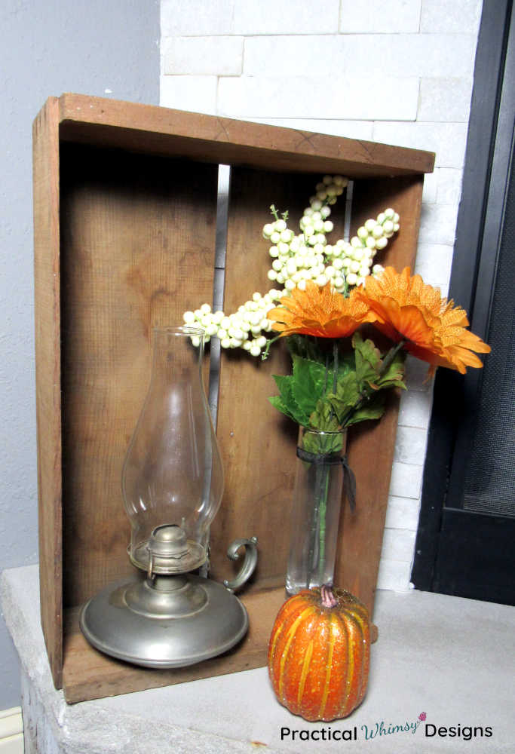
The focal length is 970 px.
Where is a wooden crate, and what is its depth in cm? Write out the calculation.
Location: (142, 284)
Opposite edges: (156, 682), (192, 117)
Apparent size = √((192 - 156)² + (682 - 117)²) = 566 px
Actual size ≈ 51.1 cm
Depth = focal length × actual size / apparent size = 970 × 51.1 / 566 = 87.6 cm
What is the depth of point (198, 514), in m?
0.866
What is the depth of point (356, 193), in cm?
92.3
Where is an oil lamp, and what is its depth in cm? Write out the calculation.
Location: (170, 525)
Opposite edges: (164, 664), (182, 326)
Apparent size = √((182 - 164)² + (664 - 326)²) = 338 px
Actual size ≈ 29.5 cm
Depth = focal length × actual size / apparent size = 970 × 29.5 / 338 = 84.7 cm
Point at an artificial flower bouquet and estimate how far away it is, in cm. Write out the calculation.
Location: (340, 318)
Opposite edges: (202, 304), (480, 366)
Apparent size = √((480 - 202)² + (366 - 304)²) = 285 px
Actual size ≈ 24.9 cm
Depth = focal length × actual size / apparent size = 970 × 24.9 / 285 = 84.7 cm
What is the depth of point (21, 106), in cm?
88.4
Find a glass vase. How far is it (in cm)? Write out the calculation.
Location: (316, 510)
Opposite edges: (307, 588), (323, 433)
Apparent size = √((323 - 307)² + (588 - 433)²) = 156 px
Actual size ≈ 13.9 cm
Depth = focal length × actual size / apparent size = 970 × 13.9 / 156 = 86.4 cm
